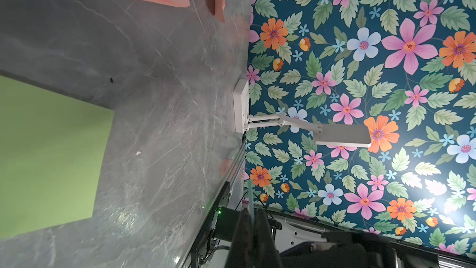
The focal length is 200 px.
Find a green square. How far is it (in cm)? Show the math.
Position in the image: (42, 133)
Endpoints: (45, 90), (45, 227)
Apparent size = 227 - 90 = 137 px
Actual size ≈ 8.5 cm
Distance from the camera = focal length × actual size / apparent size = 200 × 8.5 / 137 = 12.4 cm
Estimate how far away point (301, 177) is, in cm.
77.2
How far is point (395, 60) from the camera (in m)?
0.586
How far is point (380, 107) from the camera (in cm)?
63.7
